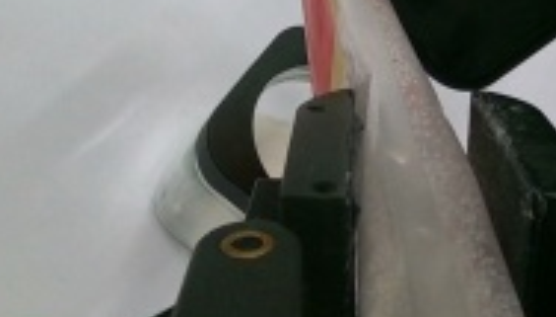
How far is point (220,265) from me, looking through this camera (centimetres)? 7.4 centimetres.
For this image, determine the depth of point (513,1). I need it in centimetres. 20.6 centimetres.
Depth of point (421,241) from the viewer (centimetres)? 8.5 centimetres.
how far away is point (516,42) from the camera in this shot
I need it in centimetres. 21.6 centimetres.
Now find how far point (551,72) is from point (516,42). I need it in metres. 0.216 metres.
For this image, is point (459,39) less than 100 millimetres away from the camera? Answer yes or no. No.
